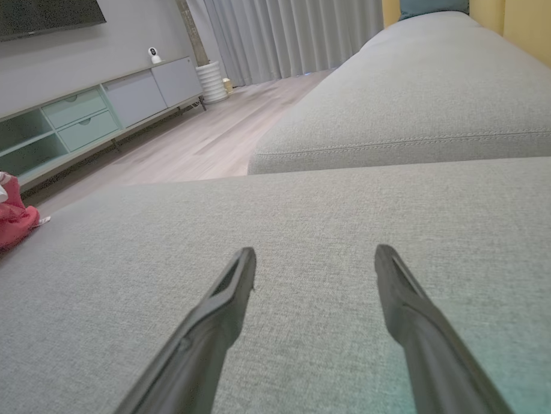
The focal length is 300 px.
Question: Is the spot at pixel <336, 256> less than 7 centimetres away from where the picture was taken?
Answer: No.

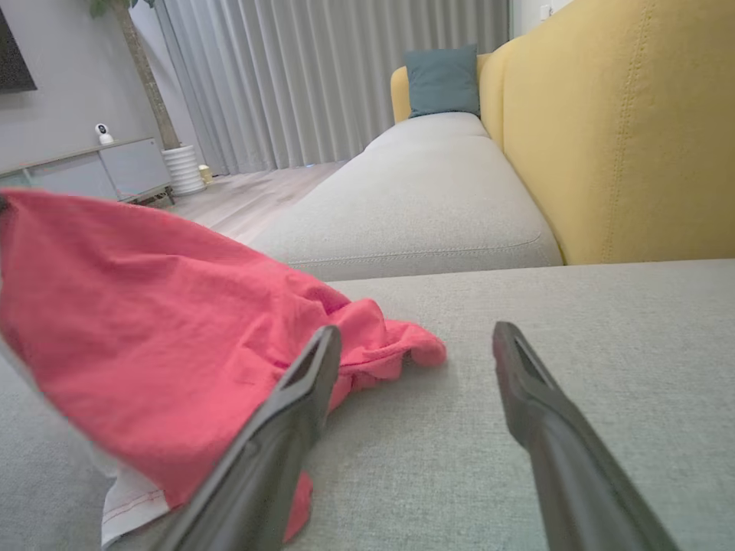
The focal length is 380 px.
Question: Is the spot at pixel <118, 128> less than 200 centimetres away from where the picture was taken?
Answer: No.

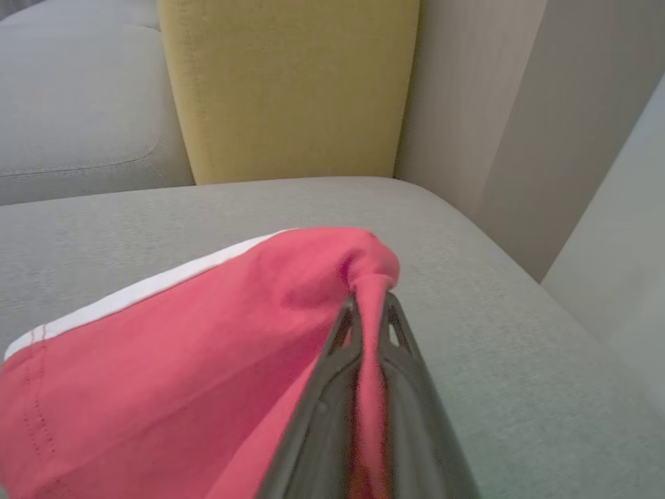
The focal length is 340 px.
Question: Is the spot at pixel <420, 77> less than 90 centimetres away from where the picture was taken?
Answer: Yes.

